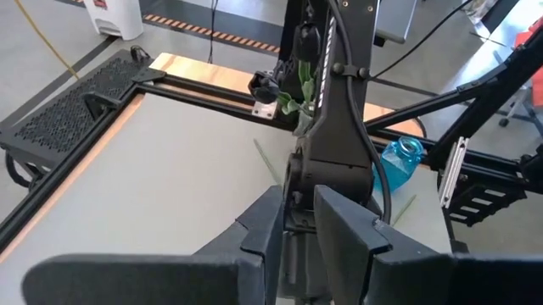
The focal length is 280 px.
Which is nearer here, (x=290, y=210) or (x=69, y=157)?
(x=290, y=210)

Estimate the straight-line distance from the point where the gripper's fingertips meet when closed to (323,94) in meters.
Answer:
0.147

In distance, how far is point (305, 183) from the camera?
0.223 meters

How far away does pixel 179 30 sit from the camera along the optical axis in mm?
2401

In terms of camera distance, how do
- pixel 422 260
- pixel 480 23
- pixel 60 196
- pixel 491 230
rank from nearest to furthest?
pixel 422 260, pixel 60 196, pixel 491 230, pixel 480 23

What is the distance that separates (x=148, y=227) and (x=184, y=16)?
2.628 meters

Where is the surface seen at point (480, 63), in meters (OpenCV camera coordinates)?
(2.195, -0.979, 2.885)

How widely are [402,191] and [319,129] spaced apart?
1.428ft

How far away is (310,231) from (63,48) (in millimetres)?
2551

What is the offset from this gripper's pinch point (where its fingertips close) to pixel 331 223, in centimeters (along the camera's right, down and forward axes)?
(0.8, 0.2, -2.4)

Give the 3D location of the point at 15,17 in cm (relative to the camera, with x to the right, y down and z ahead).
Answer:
(-204.5, -109.4, 216.5)

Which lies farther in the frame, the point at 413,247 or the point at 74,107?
the point at 74,107

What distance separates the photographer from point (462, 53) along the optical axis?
2970mm

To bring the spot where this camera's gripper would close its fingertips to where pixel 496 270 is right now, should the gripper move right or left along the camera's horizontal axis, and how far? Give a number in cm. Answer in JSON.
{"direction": "right", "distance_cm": 1.8}

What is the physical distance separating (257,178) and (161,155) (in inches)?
7.70

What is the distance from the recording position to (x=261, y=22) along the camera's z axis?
2.715m

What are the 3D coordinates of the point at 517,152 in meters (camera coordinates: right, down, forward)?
(1.823, -0.024, 2.031)

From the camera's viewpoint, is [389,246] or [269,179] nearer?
[389,246]

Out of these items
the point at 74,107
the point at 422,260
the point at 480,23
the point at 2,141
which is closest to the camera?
the point at 422,260

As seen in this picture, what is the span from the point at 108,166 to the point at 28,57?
2.105m

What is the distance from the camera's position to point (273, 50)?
2417 mm

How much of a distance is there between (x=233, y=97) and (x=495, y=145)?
7.343ft

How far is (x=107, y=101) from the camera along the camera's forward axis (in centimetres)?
58.3

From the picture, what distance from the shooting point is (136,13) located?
2.144 meters

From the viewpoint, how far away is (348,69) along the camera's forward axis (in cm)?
23.3

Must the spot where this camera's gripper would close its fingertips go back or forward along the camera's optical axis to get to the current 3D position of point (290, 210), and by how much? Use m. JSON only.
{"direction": "forward", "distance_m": 0.140}

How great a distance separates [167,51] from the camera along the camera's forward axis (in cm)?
219.7
